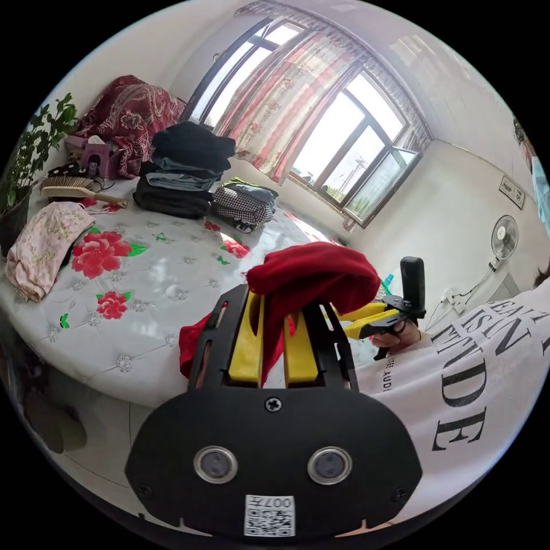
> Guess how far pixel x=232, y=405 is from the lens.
0.044 m from the camera.
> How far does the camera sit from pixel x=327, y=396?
That's 0.047 m.
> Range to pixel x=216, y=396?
Its depth is about 0.046 m.
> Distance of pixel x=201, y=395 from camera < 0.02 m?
Nope
